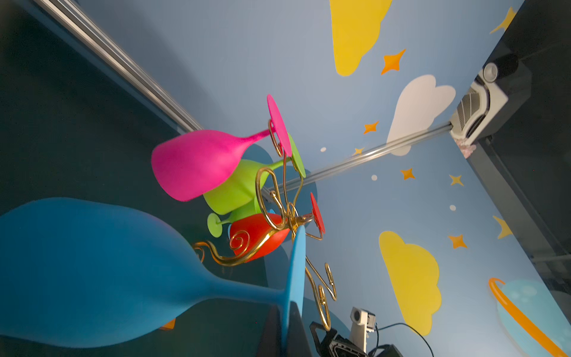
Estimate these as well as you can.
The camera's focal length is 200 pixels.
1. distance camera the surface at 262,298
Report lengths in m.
The surface at 262,298 sits about 0.092 meters away.
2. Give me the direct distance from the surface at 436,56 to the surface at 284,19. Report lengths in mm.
Somewhere around 448 millimeters.
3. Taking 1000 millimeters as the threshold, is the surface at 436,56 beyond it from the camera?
no
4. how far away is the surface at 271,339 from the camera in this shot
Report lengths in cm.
That's 7.2 centimeters.
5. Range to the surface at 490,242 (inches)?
About 28.2 inches.
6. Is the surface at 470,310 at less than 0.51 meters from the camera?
no
